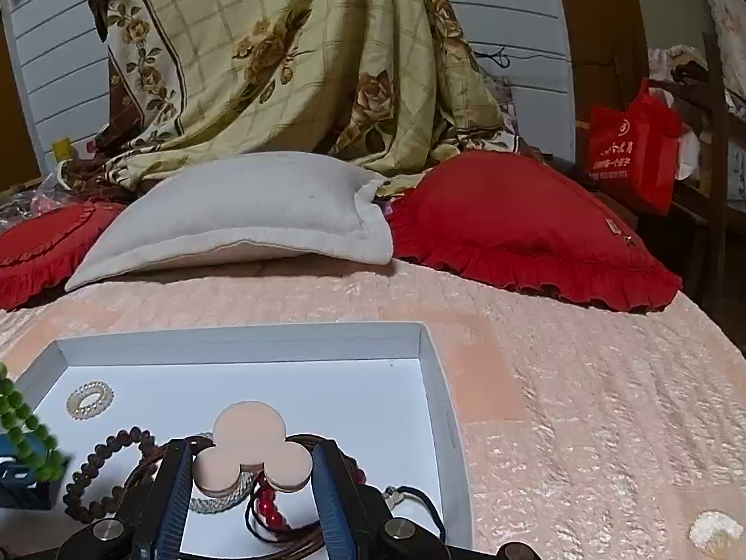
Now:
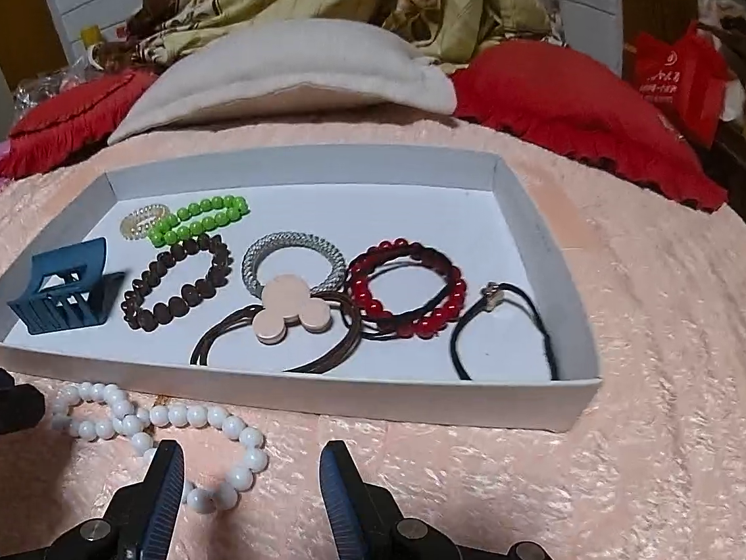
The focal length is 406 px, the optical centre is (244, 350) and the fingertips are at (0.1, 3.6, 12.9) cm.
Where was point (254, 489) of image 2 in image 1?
out of view
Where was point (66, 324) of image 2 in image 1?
[18, 504]
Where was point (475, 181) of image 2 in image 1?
[400, 351]
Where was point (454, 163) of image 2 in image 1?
[379, 337]
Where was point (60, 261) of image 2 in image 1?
[11, 445]
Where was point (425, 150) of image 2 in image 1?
[351, 326]
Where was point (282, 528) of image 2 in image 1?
out of view
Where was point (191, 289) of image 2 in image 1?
[121, 490]
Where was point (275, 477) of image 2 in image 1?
out of view
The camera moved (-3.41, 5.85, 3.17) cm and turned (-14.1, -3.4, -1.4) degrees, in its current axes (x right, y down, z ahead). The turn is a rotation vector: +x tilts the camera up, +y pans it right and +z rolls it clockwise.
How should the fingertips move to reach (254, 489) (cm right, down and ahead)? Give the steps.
Same point in image 1: out of view, so can't triangulate
Estimated depth ≈ 14.7 cm
Right of the camera ≈ 0.4 cm
Down from the camera ≈ 5.2 cm
Offset = (right, down, depth) - fingertips = (0.4, 5.2, 14.7) - (0.1, 3.6, 12.9) = (0.3, 1.6, 1.8) cm
Between the fingers? no
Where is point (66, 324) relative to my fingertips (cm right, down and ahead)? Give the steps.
Same point in image 1: (18, 504)
Lens distortion: too large to triangulate
Estimated depth ≈ 23.0 cm
Right of the camera ≈ -10.8 cm
Down from the camera ≈ -1.6 cm
Offset = (right, down, depth) - fingertips = (-10.8, -1.6, 23.0) - (0.1, 3.6, 12.9) = (-10.9, -5.2, 10.1) cm
Between the fingers? no
